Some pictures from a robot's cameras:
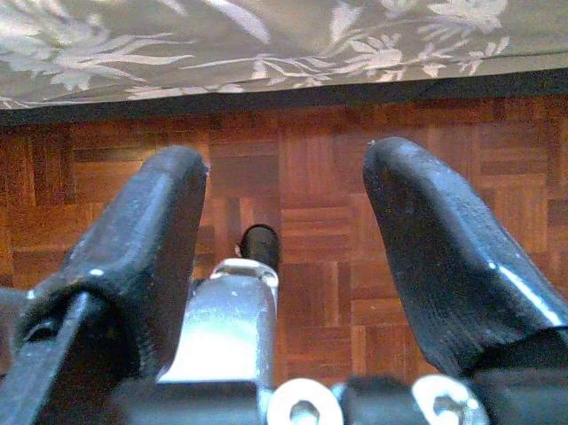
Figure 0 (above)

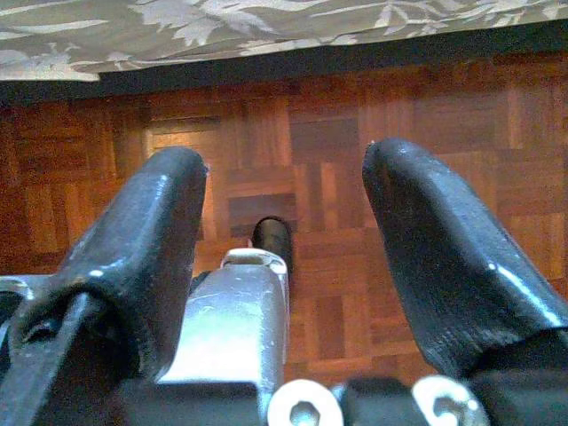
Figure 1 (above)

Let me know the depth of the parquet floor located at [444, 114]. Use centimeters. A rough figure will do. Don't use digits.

sixty-eight centimetres

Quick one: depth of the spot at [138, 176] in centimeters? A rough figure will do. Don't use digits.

seven centimetres

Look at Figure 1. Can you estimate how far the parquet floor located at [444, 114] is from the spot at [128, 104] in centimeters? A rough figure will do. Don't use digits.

sixty centimetres

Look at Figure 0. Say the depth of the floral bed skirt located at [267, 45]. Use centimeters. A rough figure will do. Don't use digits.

thirty-four centimetres

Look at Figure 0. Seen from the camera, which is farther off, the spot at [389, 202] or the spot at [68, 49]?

the spot at [68, 49]

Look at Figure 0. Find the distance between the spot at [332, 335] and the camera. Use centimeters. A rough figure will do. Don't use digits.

sixty-nine centimetres

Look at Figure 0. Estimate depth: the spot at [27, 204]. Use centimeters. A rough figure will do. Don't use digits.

sixty-eight centimetres

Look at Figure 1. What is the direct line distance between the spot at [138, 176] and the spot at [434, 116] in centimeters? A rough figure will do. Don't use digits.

seventy centimetres

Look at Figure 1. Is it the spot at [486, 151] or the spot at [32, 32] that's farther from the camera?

the spot at [486, 151]

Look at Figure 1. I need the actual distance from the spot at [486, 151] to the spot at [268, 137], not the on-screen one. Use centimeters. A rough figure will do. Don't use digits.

forty-two centimetres

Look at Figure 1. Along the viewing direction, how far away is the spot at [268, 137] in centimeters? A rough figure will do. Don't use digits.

sixty-seven centimetres

